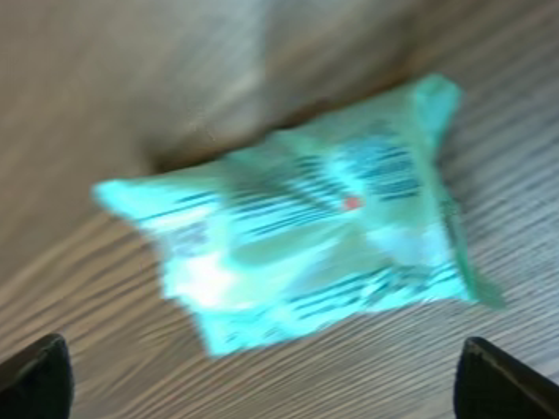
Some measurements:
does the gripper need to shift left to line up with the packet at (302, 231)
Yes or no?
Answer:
No
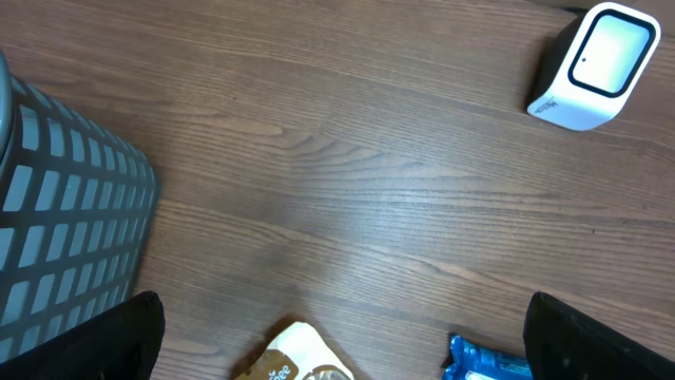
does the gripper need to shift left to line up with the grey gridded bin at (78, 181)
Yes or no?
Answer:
Yes
